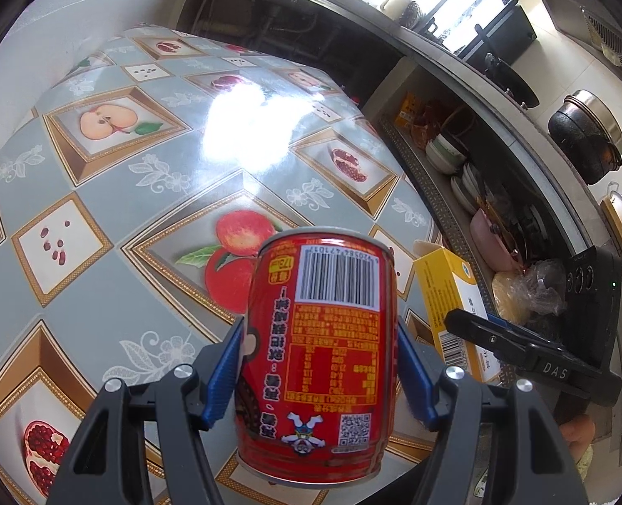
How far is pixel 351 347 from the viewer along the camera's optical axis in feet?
0.26

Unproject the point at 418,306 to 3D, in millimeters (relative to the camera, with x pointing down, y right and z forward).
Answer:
(54, 108, 238)

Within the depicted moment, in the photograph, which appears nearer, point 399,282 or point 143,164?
point 143,164

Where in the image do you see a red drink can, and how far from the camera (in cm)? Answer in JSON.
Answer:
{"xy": [319, 354], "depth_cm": 7.8}

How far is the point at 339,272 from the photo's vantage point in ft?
0.30

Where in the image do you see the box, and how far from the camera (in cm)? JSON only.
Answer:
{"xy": [451, 304], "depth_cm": 17.3}

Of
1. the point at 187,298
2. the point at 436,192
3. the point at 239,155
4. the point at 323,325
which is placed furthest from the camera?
the point at 436,192

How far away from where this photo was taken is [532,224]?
68.5 centimetres

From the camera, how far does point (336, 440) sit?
66mm

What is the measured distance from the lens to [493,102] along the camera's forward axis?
48.9 cm

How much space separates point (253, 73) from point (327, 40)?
41.91 inches

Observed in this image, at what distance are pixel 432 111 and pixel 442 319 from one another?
116.0cm

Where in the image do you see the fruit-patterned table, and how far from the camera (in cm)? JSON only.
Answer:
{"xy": [149, 179], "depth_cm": 16.7}

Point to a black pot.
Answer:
(586, 137)

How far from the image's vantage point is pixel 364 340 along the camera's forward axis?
8.3cm

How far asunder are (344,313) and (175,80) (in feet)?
1.19

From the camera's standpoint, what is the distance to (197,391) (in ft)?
0.23

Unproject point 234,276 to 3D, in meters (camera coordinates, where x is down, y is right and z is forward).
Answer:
(0.016, -0.051, 0.165)

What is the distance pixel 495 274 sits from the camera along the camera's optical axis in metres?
0.66

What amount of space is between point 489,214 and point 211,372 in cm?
80.2

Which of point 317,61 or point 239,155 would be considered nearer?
point 239,155
